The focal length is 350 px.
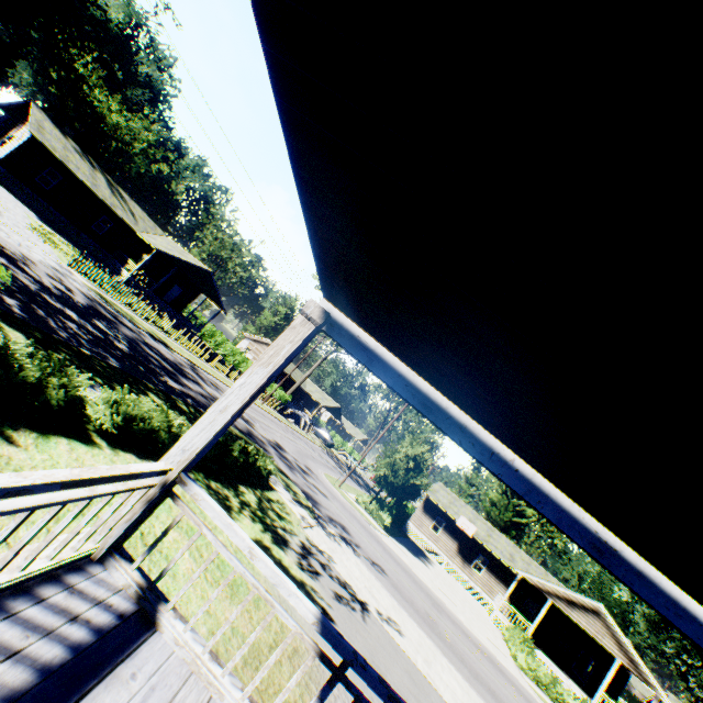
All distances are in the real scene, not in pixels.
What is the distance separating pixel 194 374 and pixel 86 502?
2056cm

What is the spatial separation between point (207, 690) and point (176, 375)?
16.4 metres

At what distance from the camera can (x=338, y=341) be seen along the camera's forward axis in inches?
159

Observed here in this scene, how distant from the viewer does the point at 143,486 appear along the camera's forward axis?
332cm

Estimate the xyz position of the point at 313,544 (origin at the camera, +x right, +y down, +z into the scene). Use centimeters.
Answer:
(-128, 651, 1187)

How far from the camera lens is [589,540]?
3.45 meters

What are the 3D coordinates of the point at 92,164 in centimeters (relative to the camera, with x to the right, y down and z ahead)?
(-2463, -1783, 3347)

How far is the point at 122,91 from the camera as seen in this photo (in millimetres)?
68438

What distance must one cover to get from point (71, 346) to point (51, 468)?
5.96m

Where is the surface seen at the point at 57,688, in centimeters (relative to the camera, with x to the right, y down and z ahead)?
(-195, 223, 233)

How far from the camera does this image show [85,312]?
14.5 m

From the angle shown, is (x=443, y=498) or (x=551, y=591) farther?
(x=443, y=498)

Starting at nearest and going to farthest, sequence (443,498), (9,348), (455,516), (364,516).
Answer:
(9,348), (364,516), (455,516), (443,498)

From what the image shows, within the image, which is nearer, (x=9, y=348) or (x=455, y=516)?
(x=9, y=348)

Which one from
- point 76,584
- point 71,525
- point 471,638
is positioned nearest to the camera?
point 76,584

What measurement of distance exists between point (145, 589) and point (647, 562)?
191 inches

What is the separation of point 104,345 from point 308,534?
1003 cm

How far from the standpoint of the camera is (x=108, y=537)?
345cm

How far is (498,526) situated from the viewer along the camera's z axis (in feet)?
149

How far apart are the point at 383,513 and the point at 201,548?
22.4m

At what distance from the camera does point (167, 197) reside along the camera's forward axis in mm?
76750

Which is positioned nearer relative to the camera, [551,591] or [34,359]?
[34,359]

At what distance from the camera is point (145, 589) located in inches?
133
